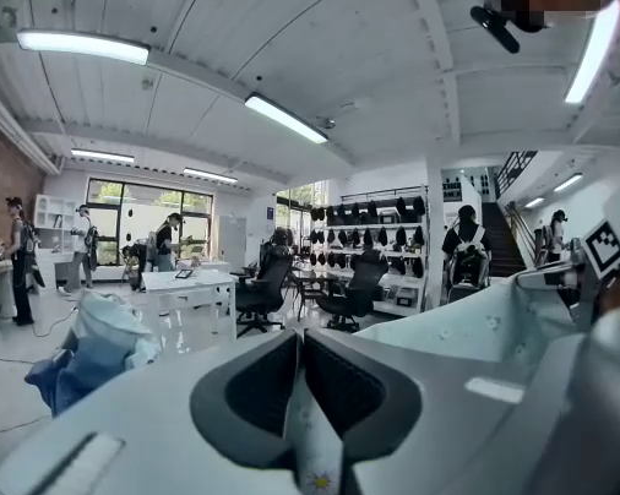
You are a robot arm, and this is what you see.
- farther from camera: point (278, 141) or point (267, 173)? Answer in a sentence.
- From the camera's viewpoint, the farther of point (278, 141) and point (267, 173) is point (267, 173).
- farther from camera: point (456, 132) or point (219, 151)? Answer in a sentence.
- From the camera's viewpoint, the farther of point (456, 132) and point (219, 151) is point (219, 151).
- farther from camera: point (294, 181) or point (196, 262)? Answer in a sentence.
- From the camera's viewpoint, the farther of point (294, 181) and point (196, 262) is point (294, 181).
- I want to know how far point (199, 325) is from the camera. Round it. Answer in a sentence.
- The depth of point (199, 325) is 7 ft.
